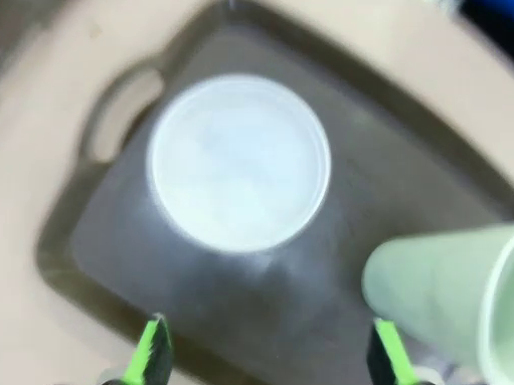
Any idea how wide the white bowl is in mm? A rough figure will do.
117 mm

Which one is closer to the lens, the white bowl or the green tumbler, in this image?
The green tumbler

